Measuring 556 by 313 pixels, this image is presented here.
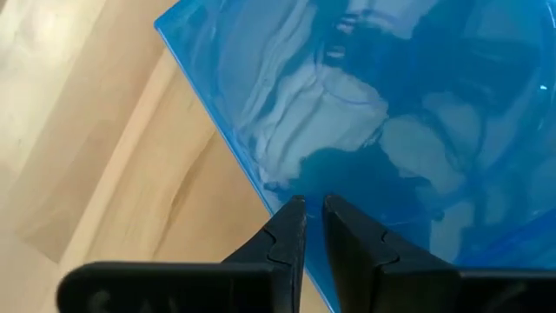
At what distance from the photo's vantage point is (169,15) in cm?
12.9

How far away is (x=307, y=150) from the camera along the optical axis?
0.111 metres

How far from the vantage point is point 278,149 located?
11.4cm

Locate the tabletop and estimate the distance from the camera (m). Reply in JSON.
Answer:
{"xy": [78, 113], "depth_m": 0.139}

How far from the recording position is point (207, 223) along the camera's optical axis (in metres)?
0.121

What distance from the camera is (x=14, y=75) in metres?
0.148

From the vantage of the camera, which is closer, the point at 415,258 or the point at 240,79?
the point at 415,258

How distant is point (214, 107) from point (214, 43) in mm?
28

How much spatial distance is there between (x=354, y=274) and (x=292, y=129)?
6.1 centimetres

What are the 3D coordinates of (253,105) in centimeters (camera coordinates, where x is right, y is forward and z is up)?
(-1.1, 11.7, 2.3)

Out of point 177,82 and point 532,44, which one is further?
point 177,82

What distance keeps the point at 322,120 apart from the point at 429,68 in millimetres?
44

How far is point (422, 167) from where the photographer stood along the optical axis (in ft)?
0.339

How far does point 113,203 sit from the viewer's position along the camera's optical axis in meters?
0.131

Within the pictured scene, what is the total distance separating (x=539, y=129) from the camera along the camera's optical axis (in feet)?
0.319

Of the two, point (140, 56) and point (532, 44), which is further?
point (140, 56)

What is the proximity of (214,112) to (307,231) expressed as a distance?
2.51 inches

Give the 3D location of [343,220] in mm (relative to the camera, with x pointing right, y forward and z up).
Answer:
(18, 80, -17)
